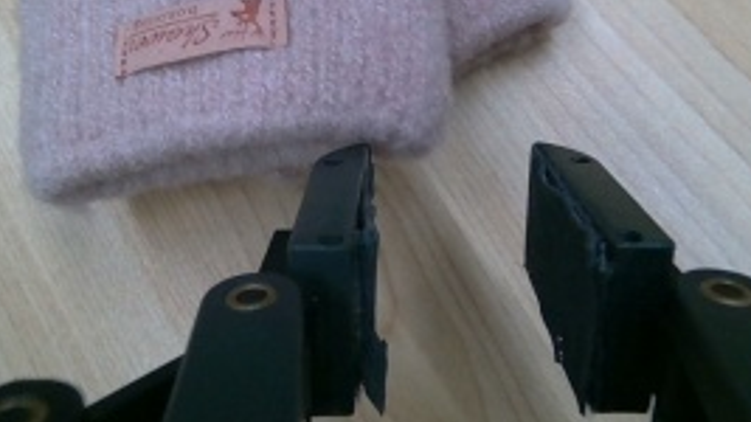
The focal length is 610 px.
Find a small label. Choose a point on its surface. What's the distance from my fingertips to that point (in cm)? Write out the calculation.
Where the fingertips would meet: at (446, 187), depth ≈ 11.2 cm
Small label: at (212, 26), depth ≈ 11.6 cm
Ahead = object depth - fingertip depth = 11.6 - 11.2 = 0.4 cm
Right of the fingertips ≈ -4.4 cm
Down from the fingertips ≈ -3.0 cm
Distance = √(ahead² + right² + down²) = √(0.4² + (-4.4)² + (-3.0)²) = 5.3 cm
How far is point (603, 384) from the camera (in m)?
0.07
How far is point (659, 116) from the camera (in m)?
0.14
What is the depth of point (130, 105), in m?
0.11
